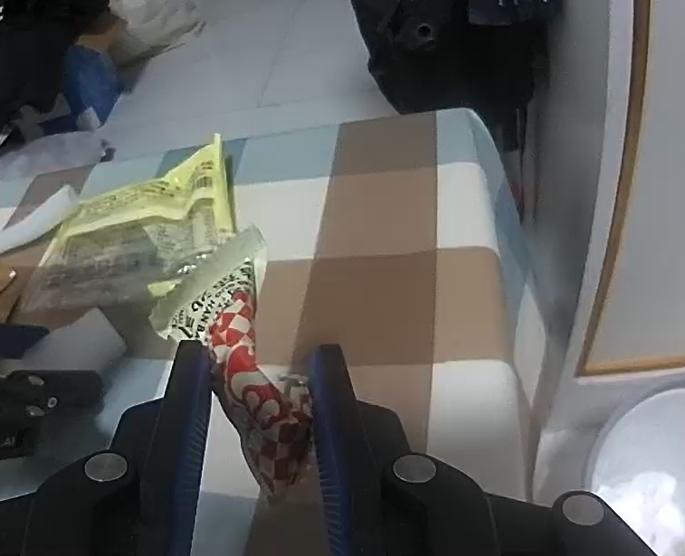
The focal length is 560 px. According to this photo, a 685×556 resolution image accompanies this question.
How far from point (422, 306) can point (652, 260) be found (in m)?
0.260

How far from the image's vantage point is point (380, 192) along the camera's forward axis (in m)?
0.305

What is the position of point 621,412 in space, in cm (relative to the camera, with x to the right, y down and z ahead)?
(22.1, 11.0, 39.1)

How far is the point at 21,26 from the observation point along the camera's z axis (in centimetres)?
102.9

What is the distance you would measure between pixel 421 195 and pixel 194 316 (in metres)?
0.184

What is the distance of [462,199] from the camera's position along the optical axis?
286 mm

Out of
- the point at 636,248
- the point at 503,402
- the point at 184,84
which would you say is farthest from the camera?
the point at 184,84

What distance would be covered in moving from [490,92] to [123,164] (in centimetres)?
32.2

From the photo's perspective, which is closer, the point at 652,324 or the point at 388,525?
the point at 388,525

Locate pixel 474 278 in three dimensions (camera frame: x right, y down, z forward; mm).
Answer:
(61, 1, 251)

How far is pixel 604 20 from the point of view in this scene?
10.60 inches

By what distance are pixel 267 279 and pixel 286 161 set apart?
9.6 cm

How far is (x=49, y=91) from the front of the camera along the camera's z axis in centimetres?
110.4

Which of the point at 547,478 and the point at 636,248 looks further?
the point at 547,478

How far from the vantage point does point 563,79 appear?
0.400 meters

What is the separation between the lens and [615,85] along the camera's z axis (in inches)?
11.23

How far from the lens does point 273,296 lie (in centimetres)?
27.4

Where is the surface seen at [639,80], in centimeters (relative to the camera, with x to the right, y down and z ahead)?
(17.9, -10.8, 28.0)

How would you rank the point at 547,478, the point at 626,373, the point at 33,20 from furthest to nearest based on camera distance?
1. the point at 33,20
2. the point at 547,478
3. the point at 626,373

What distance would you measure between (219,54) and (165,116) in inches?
12.59

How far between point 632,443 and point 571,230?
7.76 inches

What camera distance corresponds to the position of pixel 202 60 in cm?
149.2

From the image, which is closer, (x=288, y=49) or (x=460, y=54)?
(x=460, y=54)
